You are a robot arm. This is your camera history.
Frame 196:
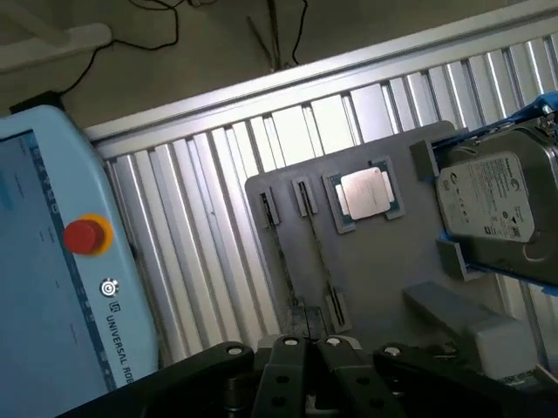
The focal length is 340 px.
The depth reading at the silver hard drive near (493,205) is 0.239 m.
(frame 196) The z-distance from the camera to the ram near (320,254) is 0.327 m.
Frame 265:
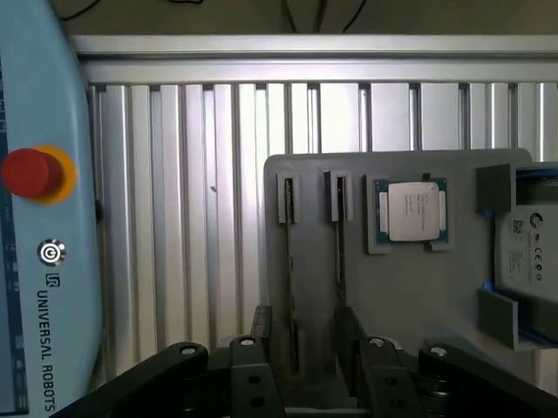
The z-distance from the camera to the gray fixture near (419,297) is 0.261 m.
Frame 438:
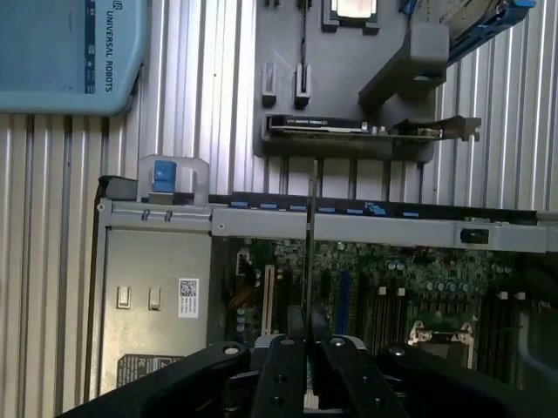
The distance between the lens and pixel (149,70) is 0.377 m.
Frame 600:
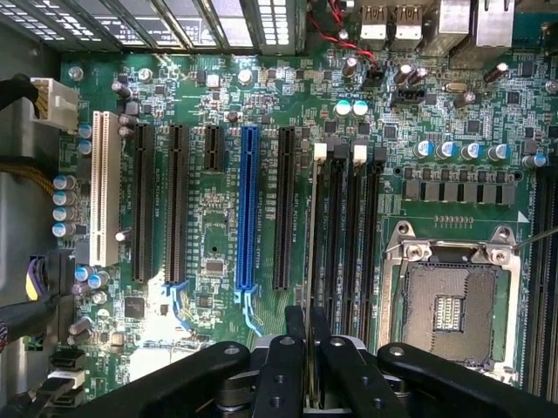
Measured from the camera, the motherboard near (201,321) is 0.202 m away.
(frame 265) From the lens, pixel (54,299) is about 0.218 m away.
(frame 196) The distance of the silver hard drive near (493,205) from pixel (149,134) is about 0.305 m.
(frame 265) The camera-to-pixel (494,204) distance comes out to 0.240 m.
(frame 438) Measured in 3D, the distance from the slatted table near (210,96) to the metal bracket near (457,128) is 0.253 m.
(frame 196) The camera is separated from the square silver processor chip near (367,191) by 0.314 m.
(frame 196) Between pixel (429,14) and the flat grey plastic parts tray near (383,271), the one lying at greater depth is pixel (429,14).
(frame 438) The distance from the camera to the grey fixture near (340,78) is 0.384 m.
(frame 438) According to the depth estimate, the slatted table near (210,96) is 0.383 m from the camera.
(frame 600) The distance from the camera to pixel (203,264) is 0.201 m.
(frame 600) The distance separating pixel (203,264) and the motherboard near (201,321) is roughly 0.034 m.
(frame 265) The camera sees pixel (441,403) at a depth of 0.093 m.
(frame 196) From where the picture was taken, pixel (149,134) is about 0.339 m away.
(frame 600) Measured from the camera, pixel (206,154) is 0.189 m away.
